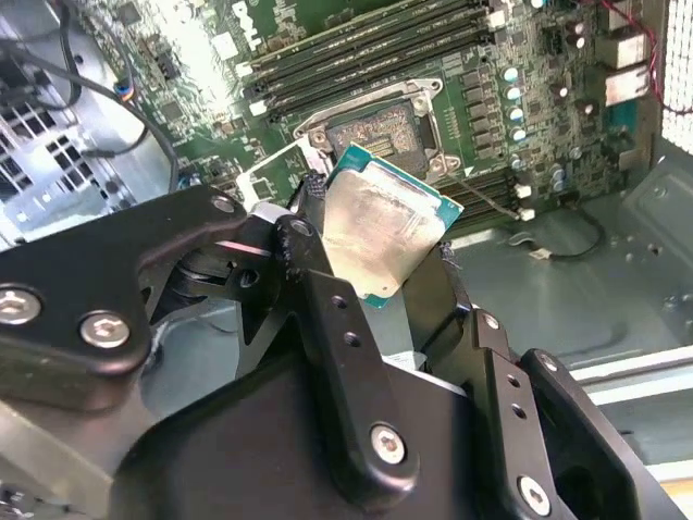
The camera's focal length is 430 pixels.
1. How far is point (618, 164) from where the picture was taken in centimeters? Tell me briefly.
The distance from the camera to point (618, 164) is 27.9 centimeters.
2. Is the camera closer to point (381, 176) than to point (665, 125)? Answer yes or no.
yes
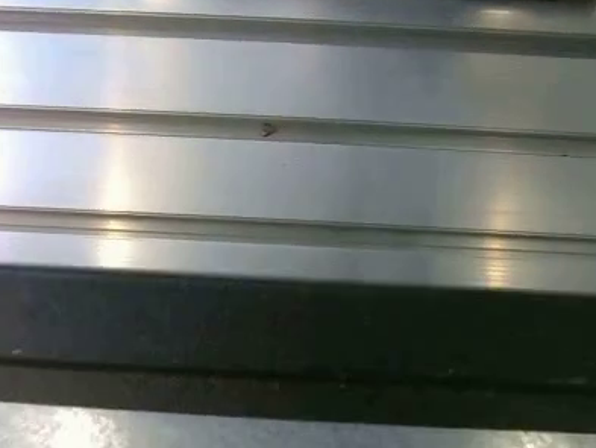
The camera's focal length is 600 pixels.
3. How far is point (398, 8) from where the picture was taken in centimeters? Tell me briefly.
The distance from the camera to point (398, 8) is 24.8 centimeters.
